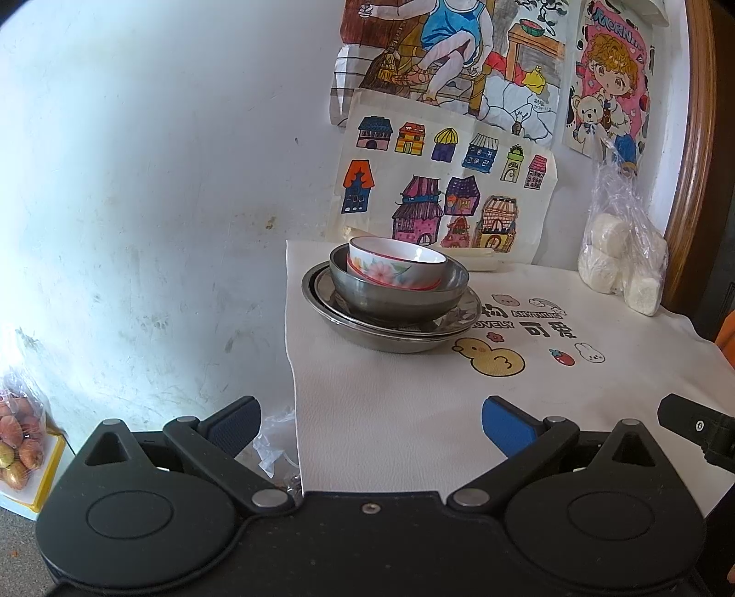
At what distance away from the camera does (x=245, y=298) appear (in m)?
0.508

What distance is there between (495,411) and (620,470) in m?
0.069

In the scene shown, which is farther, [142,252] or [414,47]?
[142,252]

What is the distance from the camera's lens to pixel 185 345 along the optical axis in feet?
1.717

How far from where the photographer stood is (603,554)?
0.037 m

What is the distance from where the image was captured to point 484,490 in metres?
0.061

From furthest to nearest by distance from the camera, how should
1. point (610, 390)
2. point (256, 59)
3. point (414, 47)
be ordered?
point (414, 47) → point (256, 59) → point (610, 390)

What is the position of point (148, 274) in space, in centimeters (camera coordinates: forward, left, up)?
(44.8, 34.3, 6.5)

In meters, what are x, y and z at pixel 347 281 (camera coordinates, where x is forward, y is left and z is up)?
(0.270, 0.018, 0.028)

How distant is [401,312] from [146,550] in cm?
24.8

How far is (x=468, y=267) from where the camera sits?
1.608 feet

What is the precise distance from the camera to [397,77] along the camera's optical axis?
388 mm

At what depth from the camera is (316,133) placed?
409 mm

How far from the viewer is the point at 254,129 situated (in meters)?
0.388

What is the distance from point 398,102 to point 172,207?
1.142ft

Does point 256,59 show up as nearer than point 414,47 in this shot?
Yes

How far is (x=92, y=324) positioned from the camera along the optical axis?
0.459 metres

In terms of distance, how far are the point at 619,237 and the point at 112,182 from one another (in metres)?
0.818

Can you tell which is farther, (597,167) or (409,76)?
(597,167)

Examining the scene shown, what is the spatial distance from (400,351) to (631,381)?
0.268 m

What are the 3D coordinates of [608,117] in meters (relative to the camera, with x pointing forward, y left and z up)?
(0.459, -0.454, 0.382)

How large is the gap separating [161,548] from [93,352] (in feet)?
2.153

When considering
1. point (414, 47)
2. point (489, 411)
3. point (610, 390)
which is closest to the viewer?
point (489, 411)
